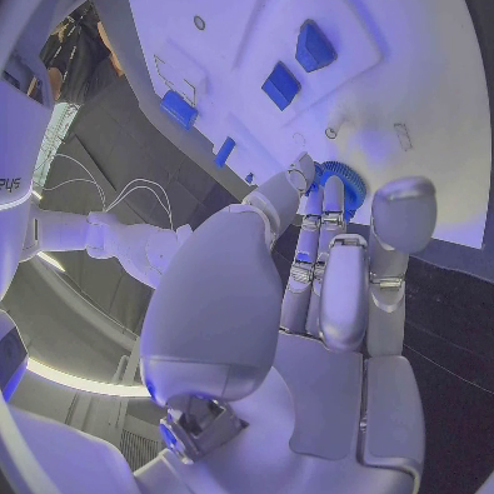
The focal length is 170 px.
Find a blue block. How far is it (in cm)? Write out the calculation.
Pixel: (282, 84)
Edges: (270, 75), (293, 97)
Apparent size = √((293 − 270)² + (97 − 75)²) = 32 px
Real size ≈ 2.0 cm
Distance from the camera = focal length × real size ÷ apparent size = 170 × 2.0 ÷ 32 = 10.6 cm
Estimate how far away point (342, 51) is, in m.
0.069
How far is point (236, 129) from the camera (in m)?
0.222
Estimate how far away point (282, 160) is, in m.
0.214
